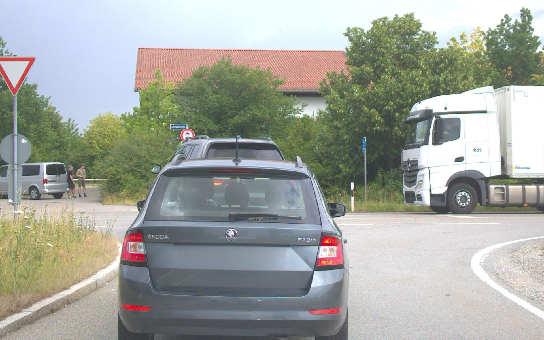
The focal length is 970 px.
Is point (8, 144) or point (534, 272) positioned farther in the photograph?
point (8, 144)

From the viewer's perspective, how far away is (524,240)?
1786cm

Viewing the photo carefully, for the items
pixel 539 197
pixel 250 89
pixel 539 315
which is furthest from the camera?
pixel 250 89

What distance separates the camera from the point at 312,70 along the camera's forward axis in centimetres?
6378

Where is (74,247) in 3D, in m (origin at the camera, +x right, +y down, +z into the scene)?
(-2.60, 1.07, 12.90)

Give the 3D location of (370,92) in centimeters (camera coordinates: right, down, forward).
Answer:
(422, -311, 4088)

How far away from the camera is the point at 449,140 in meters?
29.9

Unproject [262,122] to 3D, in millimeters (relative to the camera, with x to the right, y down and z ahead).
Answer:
(-402, -2146, 48084)

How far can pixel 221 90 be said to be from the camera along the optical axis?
48719 mm

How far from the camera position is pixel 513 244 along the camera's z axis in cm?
1701

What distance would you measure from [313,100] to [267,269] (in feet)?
173

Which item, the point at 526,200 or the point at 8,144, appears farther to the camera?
the point at 8,144

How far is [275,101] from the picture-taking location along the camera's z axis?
161 ft

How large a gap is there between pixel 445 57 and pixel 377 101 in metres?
3.43

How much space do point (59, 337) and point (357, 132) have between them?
34.2m

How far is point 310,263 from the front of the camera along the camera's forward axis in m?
6.24

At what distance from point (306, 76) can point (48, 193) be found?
1864 cm

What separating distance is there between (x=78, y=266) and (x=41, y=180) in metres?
41.9

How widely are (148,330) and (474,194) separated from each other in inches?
978

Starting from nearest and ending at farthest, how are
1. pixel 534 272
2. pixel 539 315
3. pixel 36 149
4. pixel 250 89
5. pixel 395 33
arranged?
1. pixel 539 315
2. pixel 534 272
3. pixel 395 33
4. pixel 250 89
5. pixel 36 149

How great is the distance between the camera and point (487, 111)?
30.0 m

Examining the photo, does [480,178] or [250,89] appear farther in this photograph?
[250,89]

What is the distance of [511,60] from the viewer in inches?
1952
